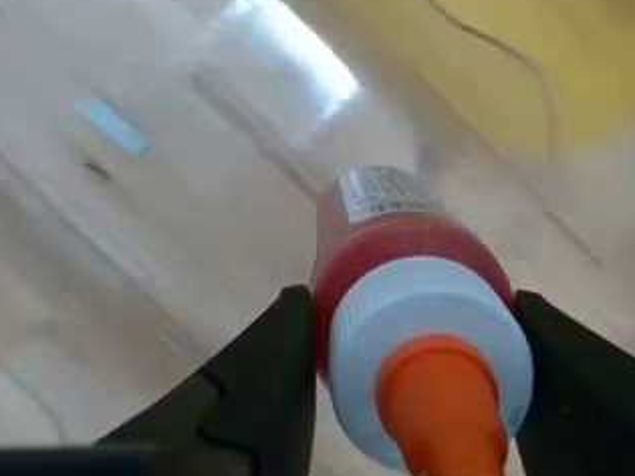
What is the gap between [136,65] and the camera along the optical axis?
276mm

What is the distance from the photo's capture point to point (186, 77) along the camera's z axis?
277mm

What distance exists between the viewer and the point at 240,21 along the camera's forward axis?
0.276 metres

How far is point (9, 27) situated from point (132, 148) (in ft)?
0.232

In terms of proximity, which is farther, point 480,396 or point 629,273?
point 629,273

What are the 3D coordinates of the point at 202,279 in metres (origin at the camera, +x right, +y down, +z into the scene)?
(-0.049, 0.017, 0.284)

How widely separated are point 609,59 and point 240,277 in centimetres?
18.9

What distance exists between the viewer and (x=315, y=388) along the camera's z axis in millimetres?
90

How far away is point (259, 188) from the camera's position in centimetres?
28.1

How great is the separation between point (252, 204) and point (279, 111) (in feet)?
0.135

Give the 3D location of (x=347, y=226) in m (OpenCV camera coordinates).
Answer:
(0.005, -0.002, 0.113)

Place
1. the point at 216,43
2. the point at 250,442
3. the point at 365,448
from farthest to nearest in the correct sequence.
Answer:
the point at 216,43, the point at 365,448, the point at 250,442

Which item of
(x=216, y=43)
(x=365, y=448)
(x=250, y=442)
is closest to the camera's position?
(x=250, y=442)

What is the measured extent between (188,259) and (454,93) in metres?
0.135

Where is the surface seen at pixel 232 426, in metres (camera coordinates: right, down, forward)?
(-0.008, 0.018, 0.064)

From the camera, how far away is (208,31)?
0.276 metres

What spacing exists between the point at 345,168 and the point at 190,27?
8.9 centimetres

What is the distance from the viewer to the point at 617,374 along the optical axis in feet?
0.243

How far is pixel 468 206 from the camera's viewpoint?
11.19 inches

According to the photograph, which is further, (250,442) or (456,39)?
(456,39)

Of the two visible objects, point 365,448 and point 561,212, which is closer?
point 365,448

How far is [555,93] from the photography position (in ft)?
0.925

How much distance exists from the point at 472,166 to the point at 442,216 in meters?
0.182
